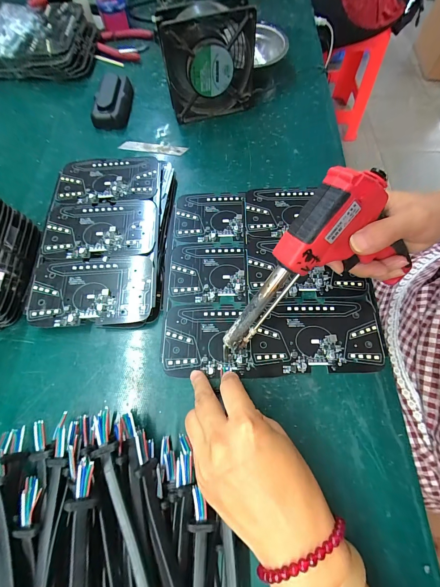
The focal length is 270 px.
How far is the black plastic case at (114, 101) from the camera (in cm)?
42.6
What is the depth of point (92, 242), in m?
0.322
